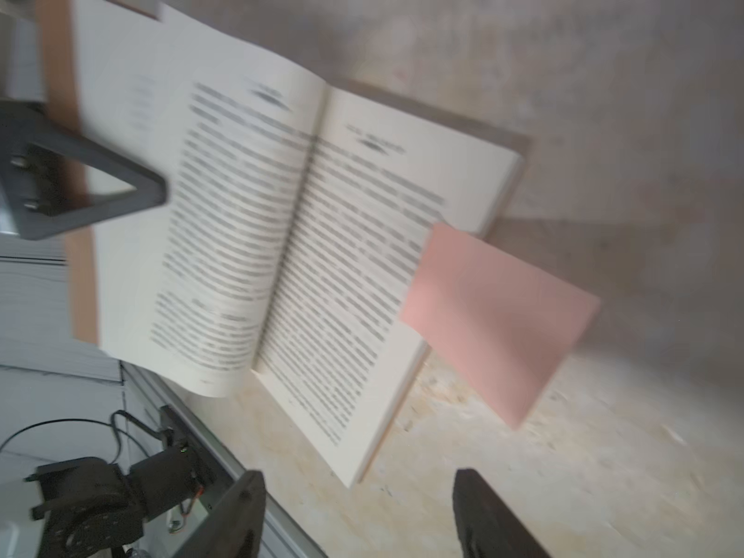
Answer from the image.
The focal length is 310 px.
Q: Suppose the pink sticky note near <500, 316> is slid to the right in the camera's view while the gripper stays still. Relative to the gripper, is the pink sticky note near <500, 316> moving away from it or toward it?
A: Away from it.
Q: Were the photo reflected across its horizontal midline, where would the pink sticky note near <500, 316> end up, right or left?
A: Right.
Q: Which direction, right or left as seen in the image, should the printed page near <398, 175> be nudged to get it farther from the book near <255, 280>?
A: Right.
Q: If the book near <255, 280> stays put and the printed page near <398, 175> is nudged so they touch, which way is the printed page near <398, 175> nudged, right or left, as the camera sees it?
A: Left.
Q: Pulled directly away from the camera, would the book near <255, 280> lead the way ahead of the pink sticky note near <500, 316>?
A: Yes.
